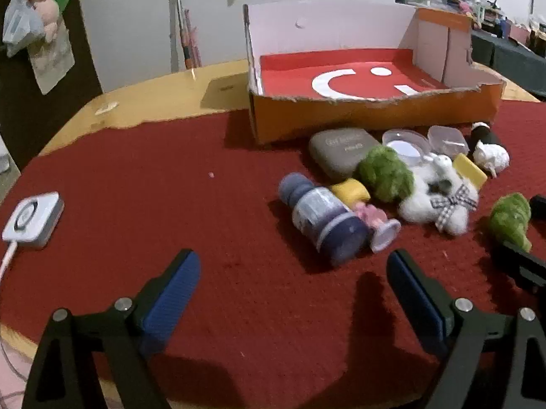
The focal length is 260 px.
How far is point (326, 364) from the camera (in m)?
0.09
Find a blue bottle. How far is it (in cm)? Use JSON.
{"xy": [325, 222], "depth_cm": 12.3}
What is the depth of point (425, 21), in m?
0.31
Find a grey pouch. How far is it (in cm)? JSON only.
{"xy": [340, 150], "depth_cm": 17.6}
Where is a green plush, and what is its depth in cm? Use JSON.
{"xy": [386, 175], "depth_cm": 14.8}
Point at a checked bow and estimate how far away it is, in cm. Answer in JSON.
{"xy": [438, 201], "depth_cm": 14.0}
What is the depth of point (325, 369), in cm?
9.0
